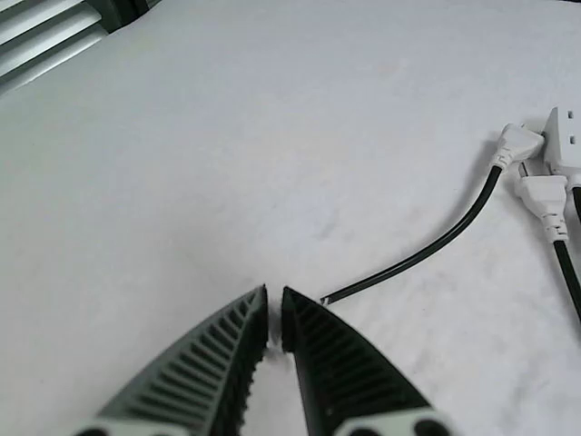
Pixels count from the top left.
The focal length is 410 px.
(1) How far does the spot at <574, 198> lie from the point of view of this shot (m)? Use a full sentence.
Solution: The spot at <574, 198> sits 0.204m from the camera.
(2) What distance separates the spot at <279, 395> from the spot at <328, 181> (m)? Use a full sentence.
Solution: The actual distance between the spot at <279, 395> and the spot at <328, 181> is close to 0.114m.
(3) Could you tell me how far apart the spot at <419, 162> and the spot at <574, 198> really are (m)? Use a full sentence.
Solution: In the real scene, the spot at <419, 162> and the spot at <574, 198> are separated by 0.076m, point to point.
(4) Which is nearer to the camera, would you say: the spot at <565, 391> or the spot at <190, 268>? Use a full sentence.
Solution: Of the two, the spot at <565, 391> and the spot at <190, 268>, the one nearest the camera is the spot at <565, 391>.
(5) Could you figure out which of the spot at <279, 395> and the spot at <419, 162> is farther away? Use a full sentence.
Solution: Between the spot at <419, 162> and the spot at <279, 395>, the one that lies farther from the camera is the spot at <419, 162>.
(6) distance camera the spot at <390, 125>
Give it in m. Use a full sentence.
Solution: Along the camera's viewing axis, the spot at <390, 125> is 0.255m out.
